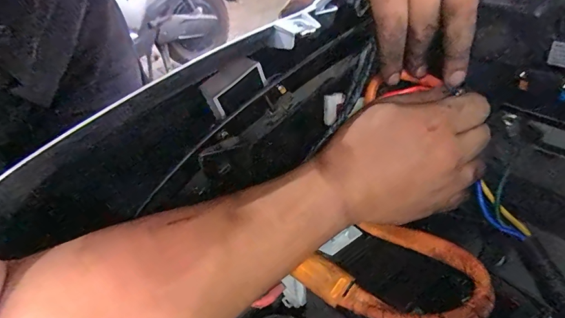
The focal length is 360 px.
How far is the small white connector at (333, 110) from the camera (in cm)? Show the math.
Edges: (333, 93), (332, 124)
Actual span ≈ 2.6 cm
Span in pixels = √((333 - 332)² + (124 - 93)²) = 31 px
Distance = focal length × actual span / span in pixels = 360 × 2.6 / 31 = 30.2 cm
